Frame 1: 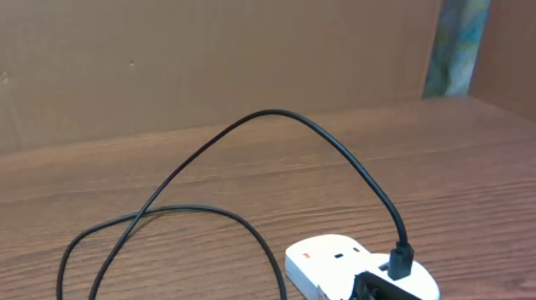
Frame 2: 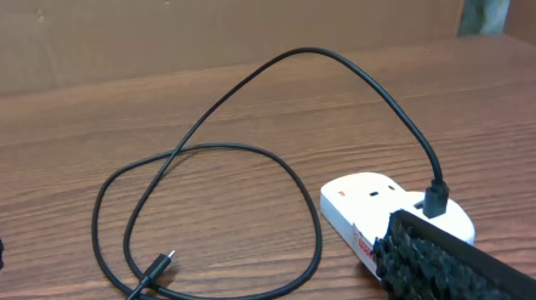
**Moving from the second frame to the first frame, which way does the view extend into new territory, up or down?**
up

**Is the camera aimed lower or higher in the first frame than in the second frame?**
higher

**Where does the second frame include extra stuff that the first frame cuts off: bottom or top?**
bottom

